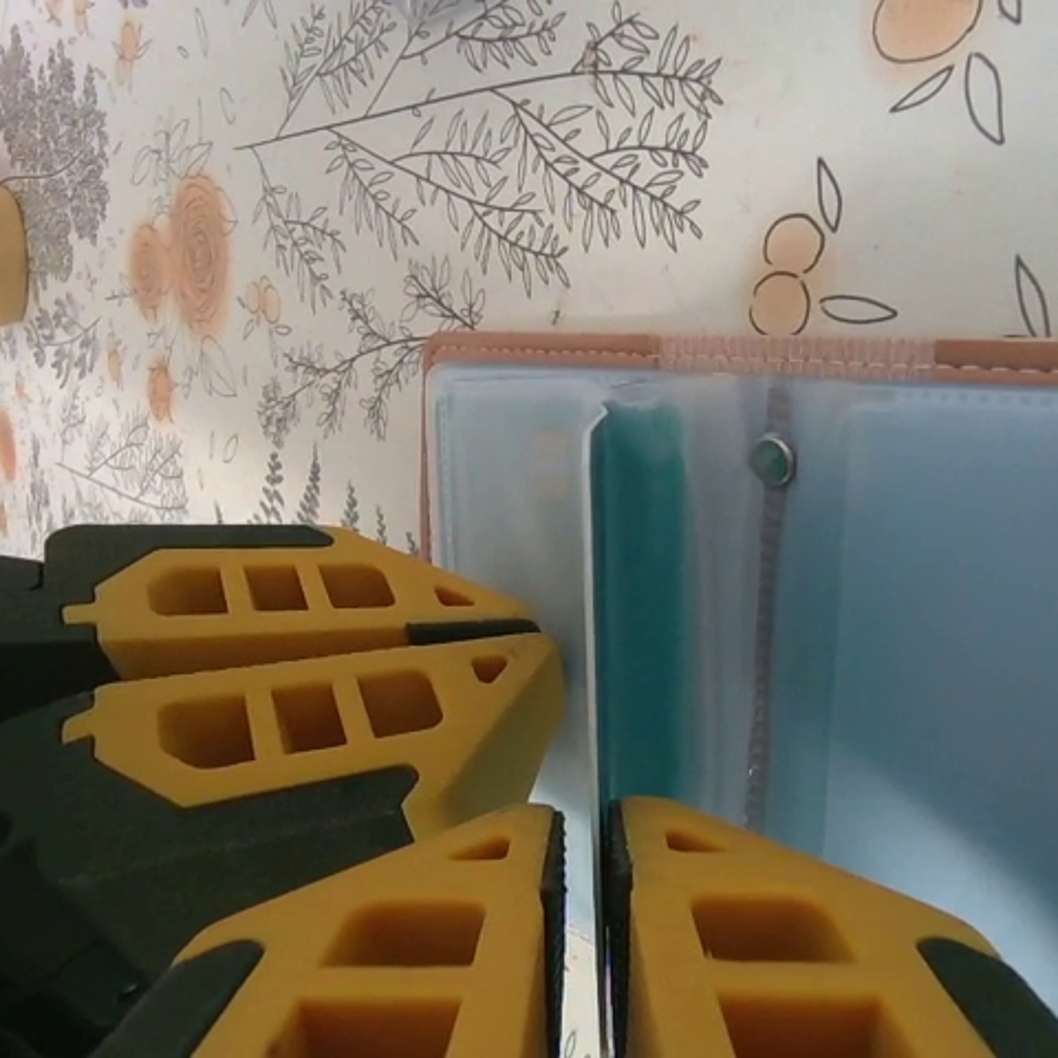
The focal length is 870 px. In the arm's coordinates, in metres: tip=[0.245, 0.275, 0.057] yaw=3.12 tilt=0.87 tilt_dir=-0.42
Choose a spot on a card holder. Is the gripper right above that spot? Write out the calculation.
Card holder: at (988, 684)
Spot straight below the gripper: (793, 744)
Offset right in the image ≈ 0.025 m
Offset up in the image ≈ 0.015 m
Image right, in the arm's axes = (cos(yaw), sin(yaw)) = (cos(3.12), sin(3.12)) = (-1.000, 0.022)
Image up, in the arm's axes = (-sin(yaw), cos(yaw)) = (-0.022, -1.000)
Move = offset right * image right + offset up * image up = 0.025 * (-1.000, 0.022) + 0.015 * (-0.022, -1.000) = (-0.025, -0.014) m
Target = tip + move = (0.245, 0.275) + (-0.025, -0.014) = (0.220, 0.261) m
Distance to move = sqrt((-0.025)^2 + (-0.014)^2) = 0.029 m
Lined up (within 0.02 m)? 0.029 >= 0.02, so no
